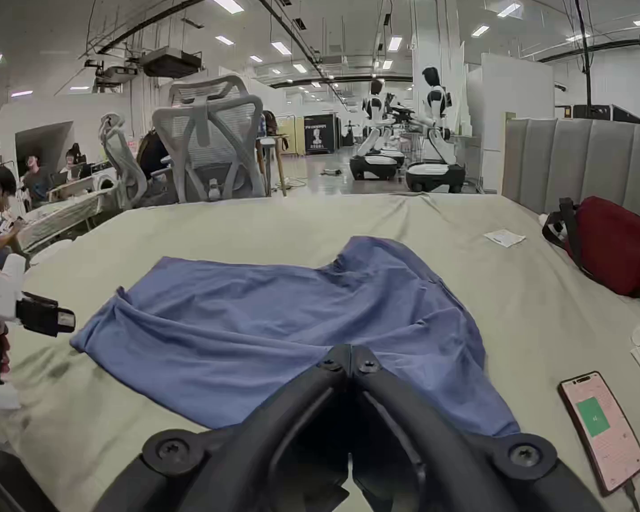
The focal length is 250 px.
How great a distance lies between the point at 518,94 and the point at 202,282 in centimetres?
335.1

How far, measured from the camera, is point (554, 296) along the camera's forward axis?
31.2cm

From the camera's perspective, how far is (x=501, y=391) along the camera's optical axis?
8.25 inches

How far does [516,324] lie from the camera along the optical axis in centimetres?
28.8

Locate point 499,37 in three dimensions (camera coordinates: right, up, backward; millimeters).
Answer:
(4394, 5564, -3618)

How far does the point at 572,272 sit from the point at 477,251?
0.23 m

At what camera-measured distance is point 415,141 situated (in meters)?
3.53

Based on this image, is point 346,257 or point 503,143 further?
point 503,143

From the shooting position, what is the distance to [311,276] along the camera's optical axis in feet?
1.53

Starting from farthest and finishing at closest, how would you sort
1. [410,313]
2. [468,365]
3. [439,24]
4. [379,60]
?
[379,60] > [439,24] > [410,313] > [468,365]

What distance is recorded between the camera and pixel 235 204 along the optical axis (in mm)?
1021

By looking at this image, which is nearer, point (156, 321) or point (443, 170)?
point (156, 321)

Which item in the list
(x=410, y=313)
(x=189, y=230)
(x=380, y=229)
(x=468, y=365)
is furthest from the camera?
(x=189, y=230)

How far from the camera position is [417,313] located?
12.81 inches

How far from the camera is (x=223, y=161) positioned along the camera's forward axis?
1.11m

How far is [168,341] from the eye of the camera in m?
0.33

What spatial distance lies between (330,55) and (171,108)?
24.939 ft

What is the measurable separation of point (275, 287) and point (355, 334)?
0.18m

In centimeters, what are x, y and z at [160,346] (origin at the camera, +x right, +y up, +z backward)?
(-23.8, -13.4, -31.8)

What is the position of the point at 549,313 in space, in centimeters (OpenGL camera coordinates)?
(35.7, -10.3, -28.4)

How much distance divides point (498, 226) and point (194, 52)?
8.00 meters

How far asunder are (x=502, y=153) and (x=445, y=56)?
17.439 ft

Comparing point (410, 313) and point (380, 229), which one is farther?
point (380, 229)
